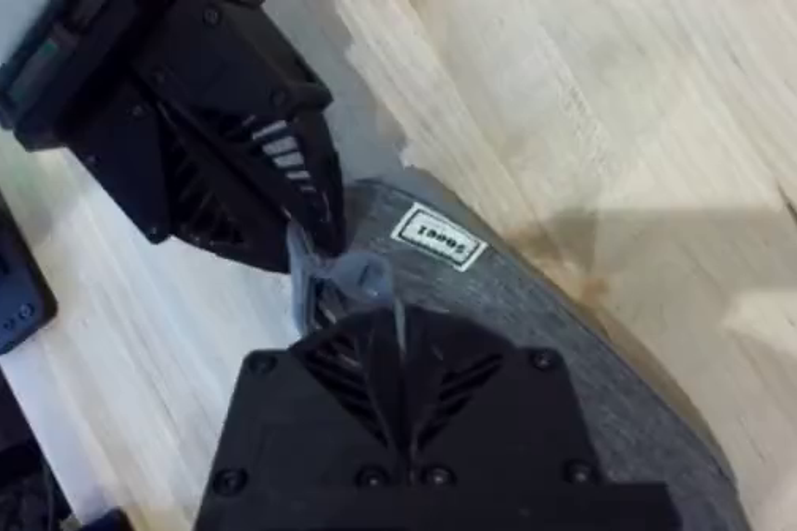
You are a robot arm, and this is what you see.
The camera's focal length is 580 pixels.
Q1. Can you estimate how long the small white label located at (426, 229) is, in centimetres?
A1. 3.6 cm

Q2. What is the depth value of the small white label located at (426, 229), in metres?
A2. 0.242 m

